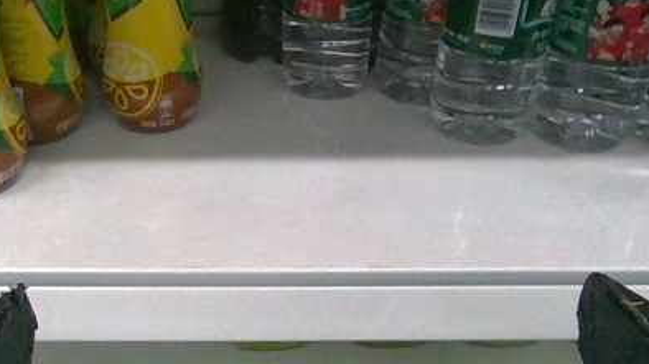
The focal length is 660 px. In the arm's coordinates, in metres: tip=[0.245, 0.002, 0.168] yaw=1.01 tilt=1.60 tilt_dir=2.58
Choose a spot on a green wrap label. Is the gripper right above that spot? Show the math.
Green wrap label: pixel (499, 9)
Where the gripper would land: below the image
Offset right in the image ~ 0.142 m
Offset up in the image ~ 0.304 m
Image right, in the arm's axes = (cos(yaw), sin(yaw)) = (cos(1.01), sin(1.01)) = (0.532, 0.847)
Image up, in the arm's axes = (-sin(yaw), cos(yaw)) = (-0.847, 0.532)
Move = offset right * image right + offset up * image up = 0.142 * (0.532, 0.847) + 0.304 * (-0.847, 0.532) = (-0.182, 0.282) m
New position = tip + move = (0.245, 0.002) + (-0.182, 0.282) = (0.063, 0.284) m
Distance to move = sqrt((-0.182)**2 + 0.282**2) = 0.336 m
Lined up (within 0.02 m)? 0.336 >= 0.02, so no
